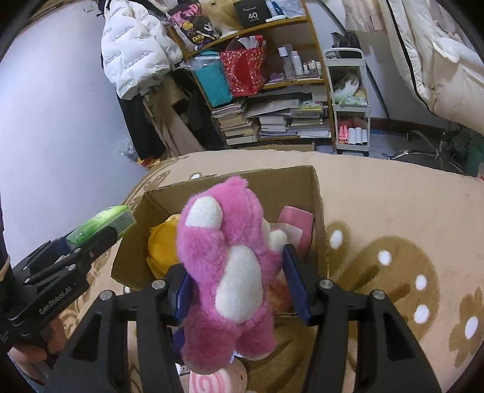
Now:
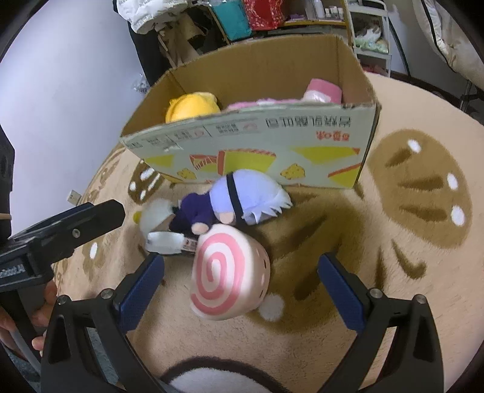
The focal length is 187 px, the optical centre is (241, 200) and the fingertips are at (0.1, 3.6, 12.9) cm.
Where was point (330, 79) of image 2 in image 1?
[302, 204]
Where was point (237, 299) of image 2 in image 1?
out of view
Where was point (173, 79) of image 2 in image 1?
[151, 199]
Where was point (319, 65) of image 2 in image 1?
[291, 192]
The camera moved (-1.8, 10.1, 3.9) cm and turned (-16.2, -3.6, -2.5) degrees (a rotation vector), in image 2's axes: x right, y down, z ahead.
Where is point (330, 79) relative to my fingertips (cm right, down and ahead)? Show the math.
Same point in image 1: (302, 204)
Lens distortion: too large to triangulate
Estimated depth ≈ 18.4 cm
Right of the camera ≈ 11.5 cm
Down from the camera ≈ -15.7 cm
From the fingertips = (right, down, depth) - fingertips = (11.5, -15.7, 18.4) - (0.1, 3.6, 12.9) = (11.4, -19.3, 5.5) cm
Between the fingers? no
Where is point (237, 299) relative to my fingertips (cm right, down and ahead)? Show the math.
Same point in image 1: out of view, so can't triangulate
Estimated depth ≈ 11.9 cm
Right of the camera ≈ -0.3 cm
Down from the camera ≈ 7.0 cm
From the fingertips = (right, down, depth) - fingertips = (-0.3, 7.0, 11.9) - (0.1, 3.6, 12.9) = (-0.4, 3.4, -1.0) cm
Between the fingers? no
